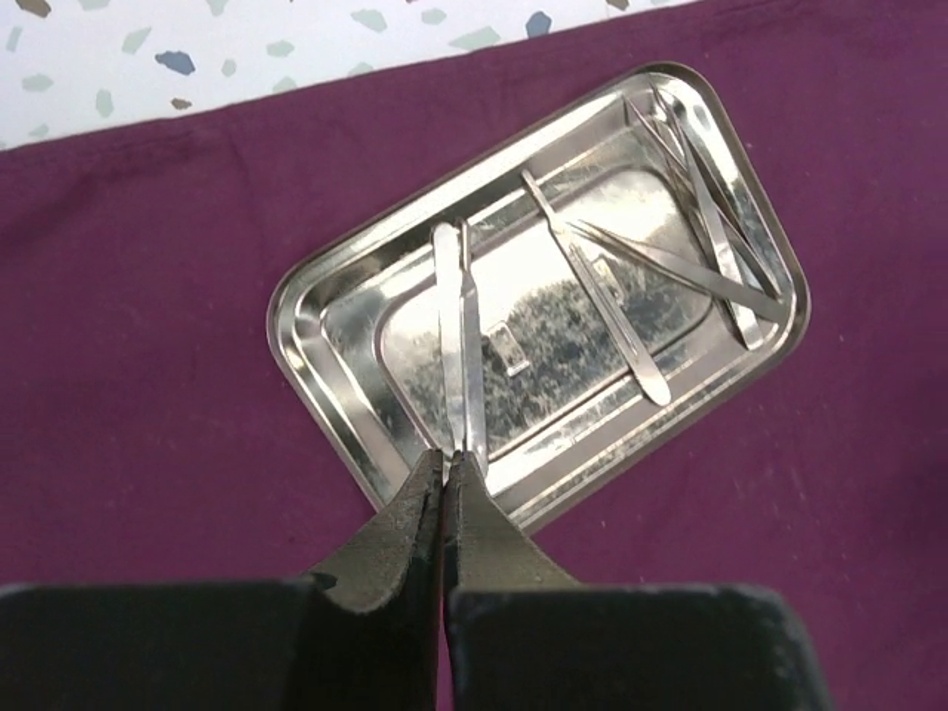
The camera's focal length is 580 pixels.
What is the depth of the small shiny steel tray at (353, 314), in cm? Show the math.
Physical size ≈ 24.9 cm
Opposite edges: (335, 444), (763, 194)
Size in the image = √((763 − 335)² + (444 − 194)²) = 496 px
Distance = focal length × physical size ÷ size in the image = 580 × 24.9 ÷ 496 = 29.1 cm
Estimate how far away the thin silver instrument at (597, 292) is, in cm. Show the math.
Physical size ≈ 13.7 cm
Opposite edges: (522, 170), (666, 404)
Size in the image = √((666 − 522)² + (404 − 170)²) = 275 px
Distance = focal length × physical size ÷ size in the image = 580 × 13.7 ÷ 275 = 28.9 cm
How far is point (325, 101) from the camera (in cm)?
25.8
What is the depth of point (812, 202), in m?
0.31
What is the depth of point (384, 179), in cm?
26.6
